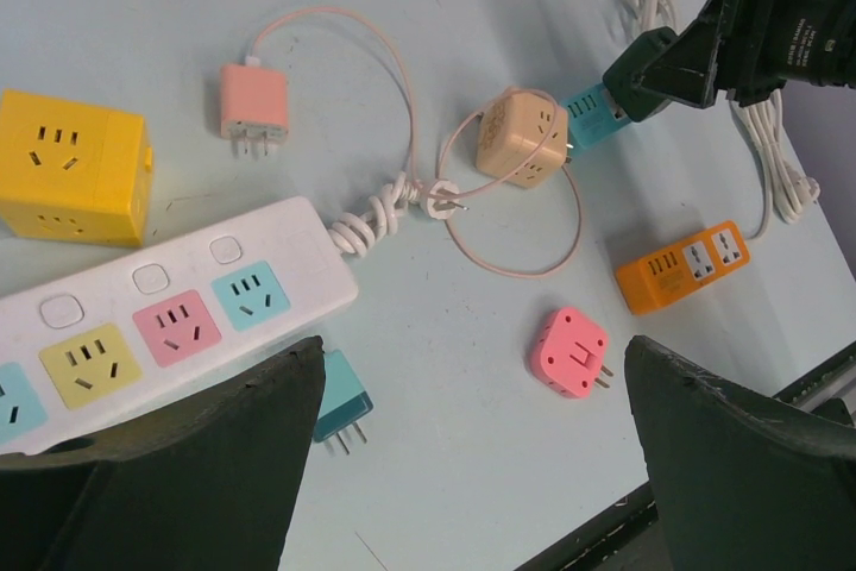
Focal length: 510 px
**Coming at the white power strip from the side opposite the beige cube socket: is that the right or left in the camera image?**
left

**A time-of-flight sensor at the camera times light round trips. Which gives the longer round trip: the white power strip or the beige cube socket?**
the beige cube socket

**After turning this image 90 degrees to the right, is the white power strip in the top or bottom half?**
top

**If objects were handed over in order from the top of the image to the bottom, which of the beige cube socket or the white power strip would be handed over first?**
the beige cube socket

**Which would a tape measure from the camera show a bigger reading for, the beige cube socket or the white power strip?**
the beige cube socket

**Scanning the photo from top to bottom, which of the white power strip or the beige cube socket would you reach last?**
the white power strip

